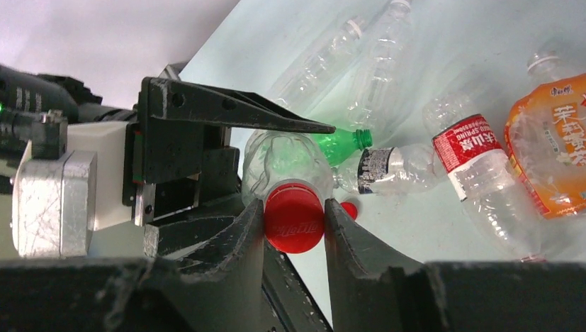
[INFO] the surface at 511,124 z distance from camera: 0.338 metres
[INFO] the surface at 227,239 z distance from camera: 0.091 metres
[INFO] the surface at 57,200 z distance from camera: 0.123 metres
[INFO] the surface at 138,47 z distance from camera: 0.674 metres
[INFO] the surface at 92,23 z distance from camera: 0.593 metres
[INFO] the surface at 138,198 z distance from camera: 0.183 metres
